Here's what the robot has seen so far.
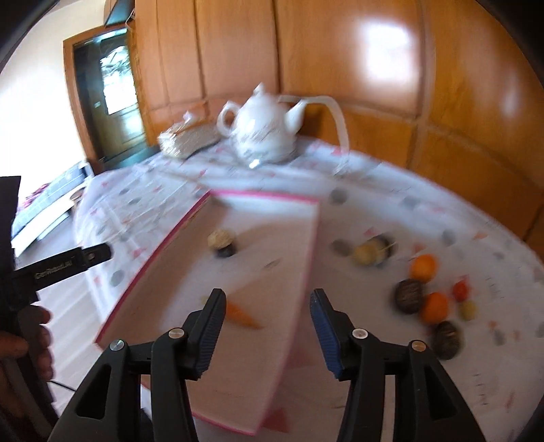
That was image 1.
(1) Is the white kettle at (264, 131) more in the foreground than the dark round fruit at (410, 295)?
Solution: No.
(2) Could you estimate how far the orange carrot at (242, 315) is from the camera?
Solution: 19.7 centimetres.
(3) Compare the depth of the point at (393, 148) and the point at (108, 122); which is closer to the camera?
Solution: The point at (393, 148).
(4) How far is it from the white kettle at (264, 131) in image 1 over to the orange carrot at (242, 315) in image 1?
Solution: 38.6 centimetres.
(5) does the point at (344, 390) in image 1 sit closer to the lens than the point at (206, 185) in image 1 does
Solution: Yes.
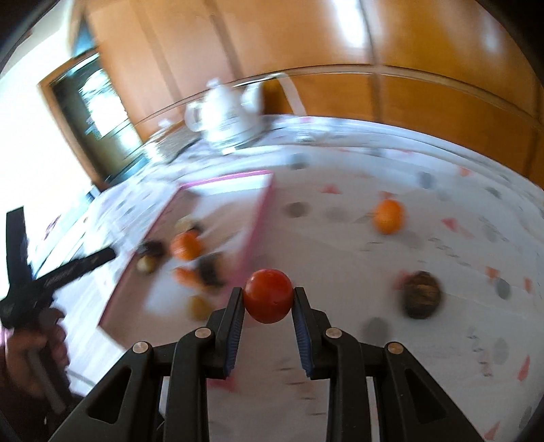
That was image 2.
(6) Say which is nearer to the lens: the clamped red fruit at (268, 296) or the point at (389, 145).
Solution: The clamped red fruit at (268, 296).
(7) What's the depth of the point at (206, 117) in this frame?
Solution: 44.2 centimetres.
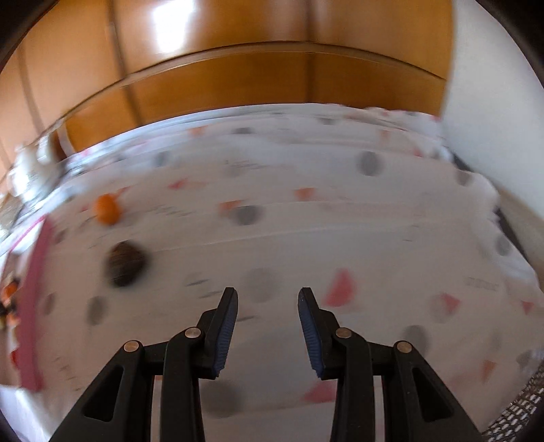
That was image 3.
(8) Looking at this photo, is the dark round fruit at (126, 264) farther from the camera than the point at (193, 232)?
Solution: No.
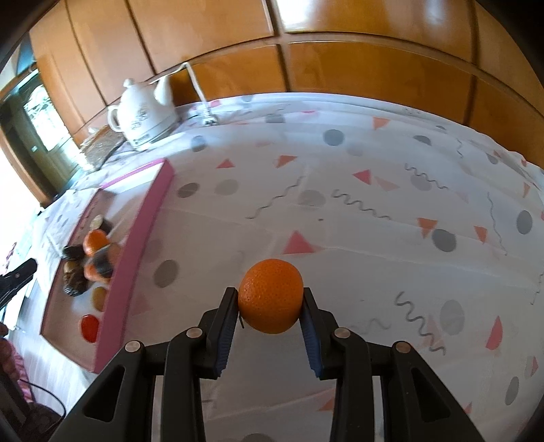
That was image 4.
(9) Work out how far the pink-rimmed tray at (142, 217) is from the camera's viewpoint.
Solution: 21.4 centimetres.
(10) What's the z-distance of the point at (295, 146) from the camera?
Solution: 27.7 centimetres.
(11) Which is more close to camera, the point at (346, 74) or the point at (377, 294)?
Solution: The point at (377, 294).
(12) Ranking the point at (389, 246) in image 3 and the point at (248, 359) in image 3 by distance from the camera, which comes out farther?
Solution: The point at (389, 246) in image 3.
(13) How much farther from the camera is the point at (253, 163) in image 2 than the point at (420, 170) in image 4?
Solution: 17.1 centimetres.
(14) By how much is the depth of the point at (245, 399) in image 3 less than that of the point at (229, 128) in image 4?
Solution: 19.8 centimetres.
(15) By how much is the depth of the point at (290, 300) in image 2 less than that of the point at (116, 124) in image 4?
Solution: 31.4 centimetres.
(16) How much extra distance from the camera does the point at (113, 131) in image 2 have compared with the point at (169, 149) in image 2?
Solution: 223.6 centimetres.
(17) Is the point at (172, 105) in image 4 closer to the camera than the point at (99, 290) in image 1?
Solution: No.
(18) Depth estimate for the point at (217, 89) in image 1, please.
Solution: 62.3 centimetres.
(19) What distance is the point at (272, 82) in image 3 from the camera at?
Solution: 33.4 centimetres.
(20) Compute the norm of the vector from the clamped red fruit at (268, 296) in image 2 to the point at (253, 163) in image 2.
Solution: 32.6 centimetres.
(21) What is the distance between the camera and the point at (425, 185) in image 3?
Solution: 19.5 centimetres.
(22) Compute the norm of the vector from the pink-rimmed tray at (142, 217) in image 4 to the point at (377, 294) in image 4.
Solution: 25.3 centimetres.
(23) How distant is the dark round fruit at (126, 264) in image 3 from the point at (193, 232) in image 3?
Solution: 7.6 centimetres.
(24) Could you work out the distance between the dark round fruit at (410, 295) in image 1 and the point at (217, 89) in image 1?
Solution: 83.0 centimetres.
